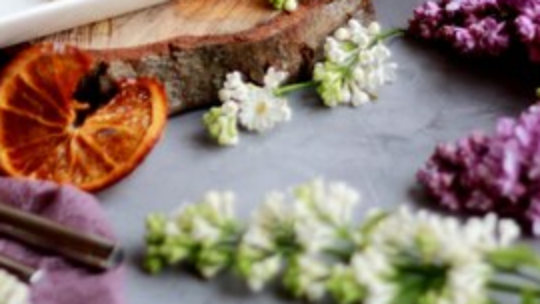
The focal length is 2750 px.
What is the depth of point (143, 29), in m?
1.087
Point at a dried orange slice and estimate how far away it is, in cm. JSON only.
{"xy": [69, 121], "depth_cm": 106.2}
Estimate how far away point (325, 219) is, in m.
0.999
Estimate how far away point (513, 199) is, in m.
1.018
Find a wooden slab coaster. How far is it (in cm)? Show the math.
Location: (223, 35)
Edges: (55, 39), (371, 3)
Apparent size = √((371 - 55)² + (39 - 3)²) = 318 px
True size ≈ 12.6 cm
Depth = focal length · true size / apparent size = 2750 · 12.6 / 318 = 109.0 cm
